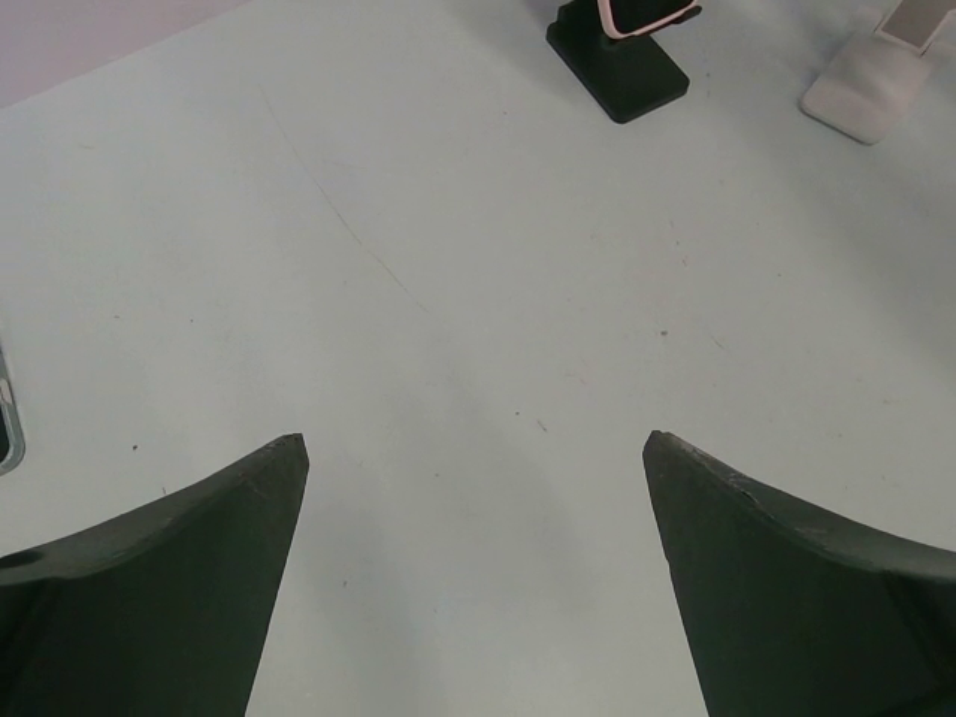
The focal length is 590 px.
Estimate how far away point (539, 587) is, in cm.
34.2
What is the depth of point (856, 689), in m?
0.067
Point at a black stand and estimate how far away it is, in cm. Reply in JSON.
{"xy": [632, 78], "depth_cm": 45.8}
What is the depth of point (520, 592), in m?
0.342
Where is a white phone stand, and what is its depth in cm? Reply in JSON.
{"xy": [871, 82], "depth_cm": 45.4}
